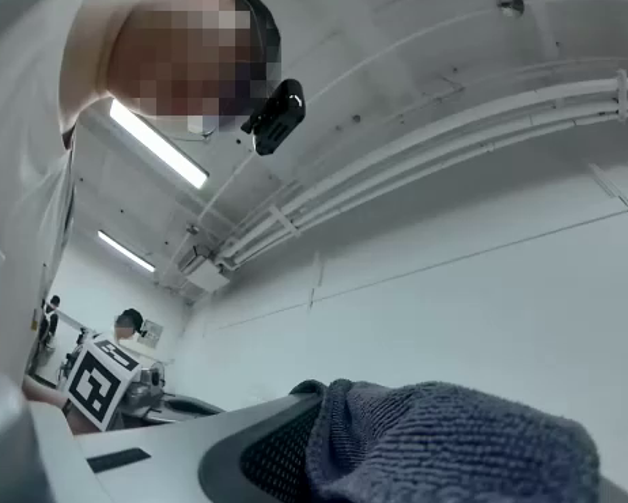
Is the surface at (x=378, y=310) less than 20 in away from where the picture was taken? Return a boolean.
false
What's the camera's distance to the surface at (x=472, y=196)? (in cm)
129.0 cm or so.
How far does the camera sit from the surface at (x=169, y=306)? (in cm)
I'd say 395.5 cm.
